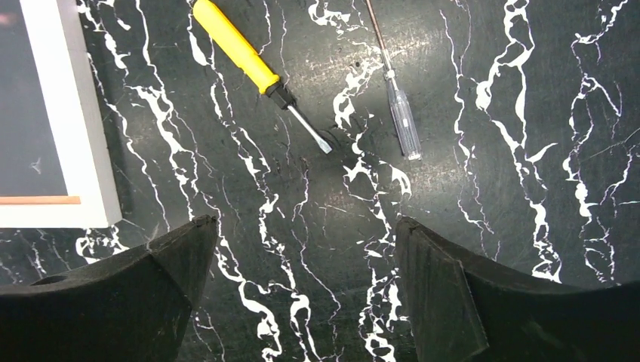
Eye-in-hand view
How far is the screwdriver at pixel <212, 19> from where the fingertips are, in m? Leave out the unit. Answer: 0.179
